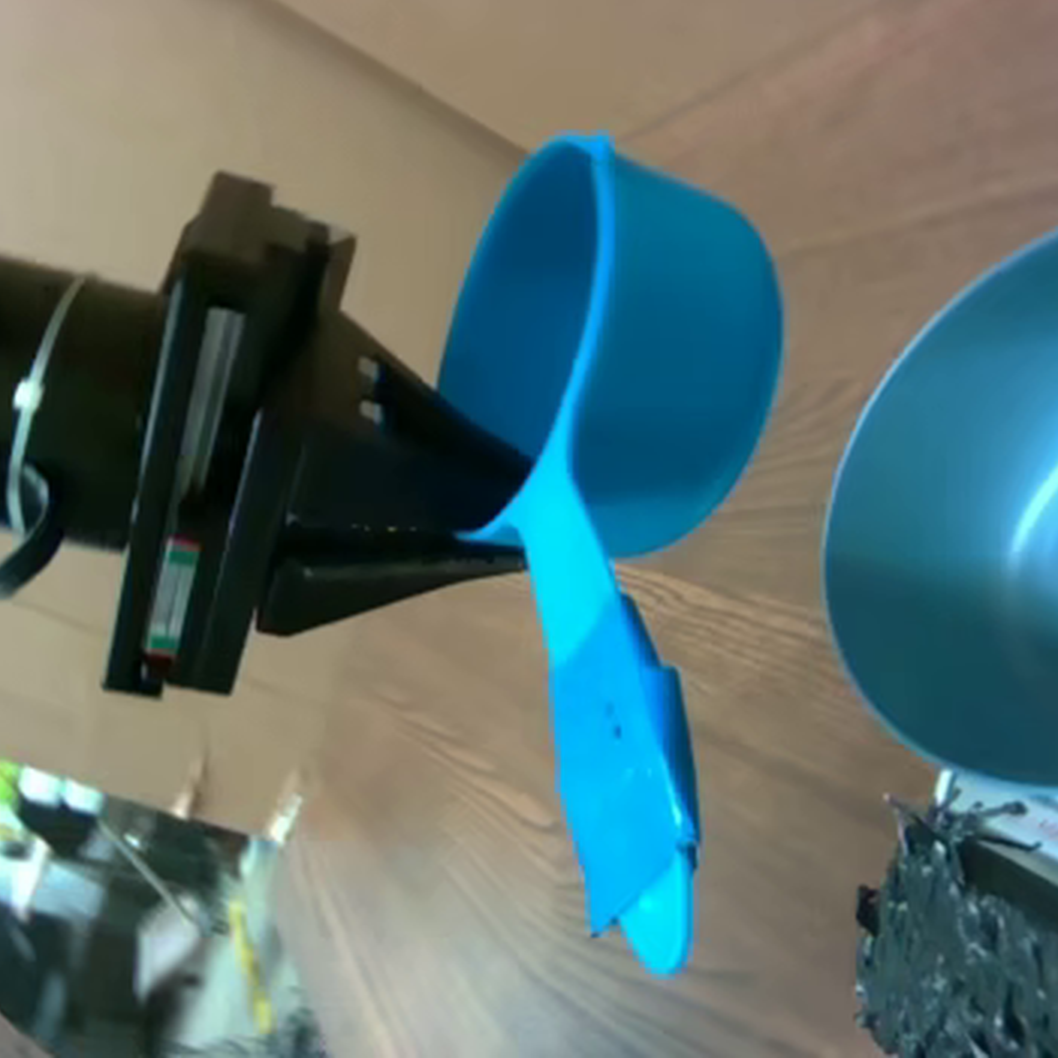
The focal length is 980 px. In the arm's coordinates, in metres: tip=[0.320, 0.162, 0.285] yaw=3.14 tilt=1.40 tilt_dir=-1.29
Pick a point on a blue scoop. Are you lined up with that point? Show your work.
Blue scoop: at (613, 354)
Spot straight below the gripper: right of the picture
Error right in the picture ≈ 0.016 m, ignoring height (the point only appears left of the landing spot because of the viewpoint)
Error up in the picture ≈ 0.091 m
Picture right, in the arm's axes = (cos(yaw), sin(yaw)) = (cos(3.14), sin(3.14)) = (-1.000, 0.002)
Picture up, in the arm's axes = (-sin(yaw), cos(yaw)) = (-0.002, -1.000)
Move = error right × picture right + error up × picture up = 0.016 × (-1.000, 0.002) + 0.091 × (-0.002, -1.000) = (-0.016, -0.091) m
Target = tip + move = (0.320, 0.162) + (-0.016, -0.091) = (0.304, 0.071) m
Distance to move = √((-0.016)² + (-0.091)²) = 0.092 m
Lined up (within 0.02 m)? 0.092 ≥ 0.02, so no
